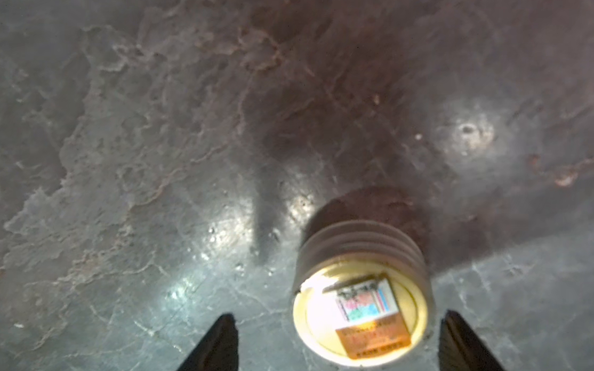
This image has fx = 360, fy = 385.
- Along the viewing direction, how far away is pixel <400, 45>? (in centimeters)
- 7.7 cm
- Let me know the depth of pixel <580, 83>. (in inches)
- 3.0 in
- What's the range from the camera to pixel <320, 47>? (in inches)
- 3.1 in
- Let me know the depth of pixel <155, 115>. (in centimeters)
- 9.4 cm
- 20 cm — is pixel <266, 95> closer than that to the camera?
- yes
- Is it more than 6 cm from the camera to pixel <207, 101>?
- yes
